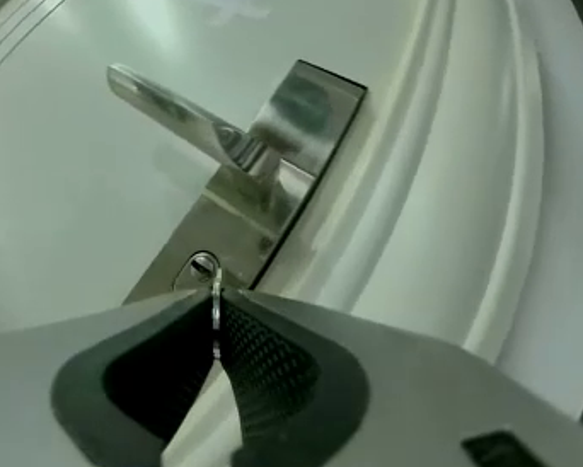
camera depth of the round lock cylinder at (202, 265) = 17.4 centimeters
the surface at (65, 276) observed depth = 16.7 centimeters
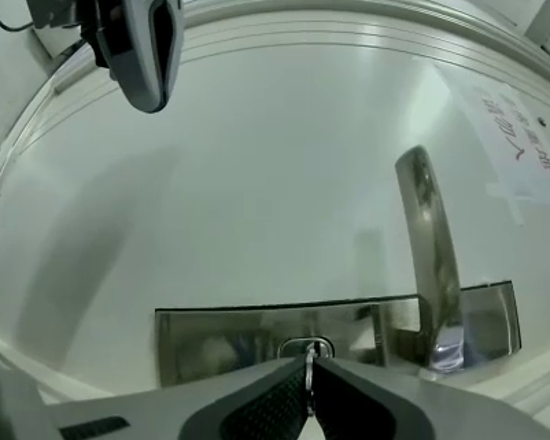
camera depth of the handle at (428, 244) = 9.7 centimeters
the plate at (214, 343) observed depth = 14.3 centimeters
